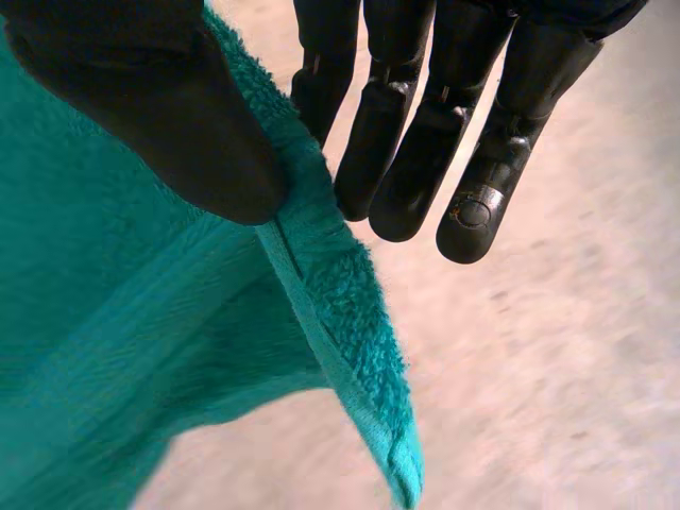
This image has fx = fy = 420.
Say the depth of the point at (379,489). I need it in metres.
0.570 m
